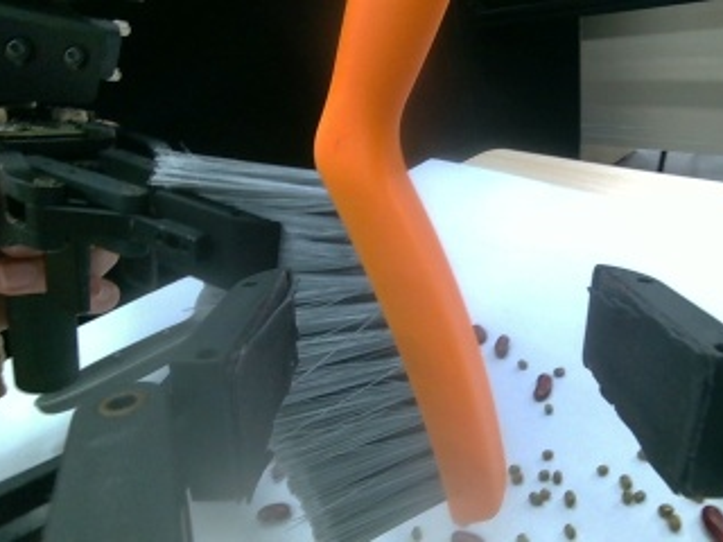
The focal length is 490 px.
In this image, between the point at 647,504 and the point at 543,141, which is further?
the point at 543,141

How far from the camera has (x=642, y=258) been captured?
0.324 metres

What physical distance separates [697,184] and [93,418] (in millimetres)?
504

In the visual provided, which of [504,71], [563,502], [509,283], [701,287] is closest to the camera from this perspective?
[563,502]

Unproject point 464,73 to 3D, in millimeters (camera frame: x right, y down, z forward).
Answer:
(228, -436, 1065)

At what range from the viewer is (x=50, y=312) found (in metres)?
0.217

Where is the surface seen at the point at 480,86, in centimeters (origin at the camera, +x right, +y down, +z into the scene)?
(27.0, -41.7, 109.0)

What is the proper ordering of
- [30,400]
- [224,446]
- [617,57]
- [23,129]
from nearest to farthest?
[224,446], [23,129], [30,400], [617,57]

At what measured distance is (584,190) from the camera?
1.550 ft

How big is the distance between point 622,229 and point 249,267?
0.318 m

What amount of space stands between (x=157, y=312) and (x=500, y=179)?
14.13 inches

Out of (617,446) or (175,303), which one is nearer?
(617,446)

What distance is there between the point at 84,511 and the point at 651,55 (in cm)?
157.0

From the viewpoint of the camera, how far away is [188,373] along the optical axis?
67mm

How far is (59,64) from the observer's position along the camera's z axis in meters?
0.190

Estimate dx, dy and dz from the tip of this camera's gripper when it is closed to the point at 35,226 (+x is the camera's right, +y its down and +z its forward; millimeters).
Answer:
(-108, -19, 32)

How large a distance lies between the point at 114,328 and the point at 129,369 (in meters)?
0.153

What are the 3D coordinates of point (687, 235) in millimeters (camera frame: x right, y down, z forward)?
(231, -25, 329)

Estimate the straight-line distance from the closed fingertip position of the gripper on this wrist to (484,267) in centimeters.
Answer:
27.3

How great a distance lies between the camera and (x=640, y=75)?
130.3 cm

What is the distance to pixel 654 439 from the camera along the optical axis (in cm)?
7.6

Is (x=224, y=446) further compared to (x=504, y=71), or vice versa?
(x=504, y=71)

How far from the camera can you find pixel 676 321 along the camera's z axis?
7.2 cm

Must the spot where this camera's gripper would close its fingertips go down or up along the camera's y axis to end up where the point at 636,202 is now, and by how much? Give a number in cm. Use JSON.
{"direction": "up", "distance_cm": 6.3}

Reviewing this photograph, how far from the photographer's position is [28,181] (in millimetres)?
146

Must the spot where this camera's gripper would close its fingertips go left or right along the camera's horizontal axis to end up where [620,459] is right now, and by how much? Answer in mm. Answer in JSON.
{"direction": "right", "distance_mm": 97}

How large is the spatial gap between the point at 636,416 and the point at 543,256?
0.296 m
